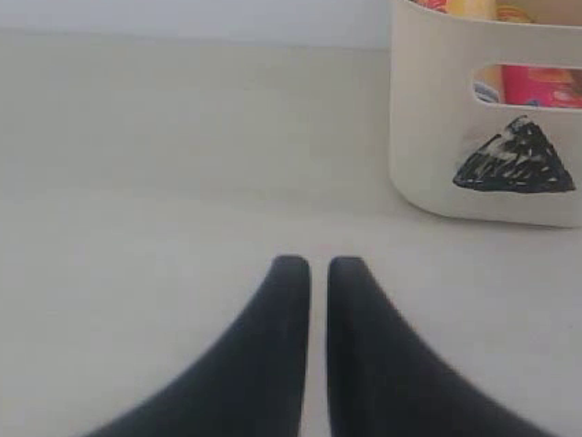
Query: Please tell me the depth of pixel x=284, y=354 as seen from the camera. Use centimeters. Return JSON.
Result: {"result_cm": 8.4}
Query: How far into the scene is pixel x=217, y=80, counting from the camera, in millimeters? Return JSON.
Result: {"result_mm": 620}
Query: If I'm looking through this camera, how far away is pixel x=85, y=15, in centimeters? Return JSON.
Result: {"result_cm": 68.3}
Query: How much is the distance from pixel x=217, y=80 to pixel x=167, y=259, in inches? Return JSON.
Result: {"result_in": 9.9}
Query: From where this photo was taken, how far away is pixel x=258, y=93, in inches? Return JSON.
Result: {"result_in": 23.5}
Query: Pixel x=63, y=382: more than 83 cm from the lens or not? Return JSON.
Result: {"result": false}
